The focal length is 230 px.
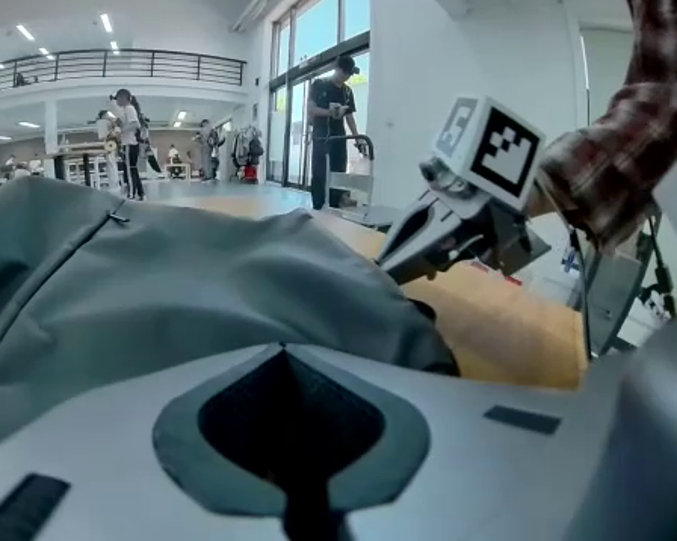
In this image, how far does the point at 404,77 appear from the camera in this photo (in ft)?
7.272

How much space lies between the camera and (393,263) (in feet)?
0.778

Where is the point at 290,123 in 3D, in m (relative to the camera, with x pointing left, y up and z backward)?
(0.934, 3.276, -4.332)

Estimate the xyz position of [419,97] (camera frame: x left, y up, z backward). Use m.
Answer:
(-1.045, 1.920, -2.206)

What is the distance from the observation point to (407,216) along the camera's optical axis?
0.842 feet

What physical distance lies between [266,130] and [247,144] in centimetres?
62.2

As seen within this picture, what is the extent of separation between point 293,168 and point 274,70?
106.65 inches

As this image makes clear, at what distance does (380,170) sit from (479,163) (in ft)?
9.925

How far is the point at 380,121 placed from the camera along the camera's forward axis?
8.688 ft

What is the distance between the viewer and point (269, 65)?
13.176ft

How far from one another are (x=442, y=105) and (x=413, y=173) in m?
0.833

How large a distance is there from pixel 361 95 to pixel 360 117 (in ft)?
1.133

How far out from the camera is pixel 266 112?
180.71 inches

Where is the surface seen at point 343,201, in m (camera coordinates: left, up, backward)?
(-0.070, 0.694, -2.277)

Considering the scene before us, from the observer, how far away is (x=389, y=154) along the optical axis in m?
2.728

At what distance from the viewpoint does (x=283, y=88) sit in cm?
415.9

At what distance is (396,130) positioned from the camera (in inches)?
100.11
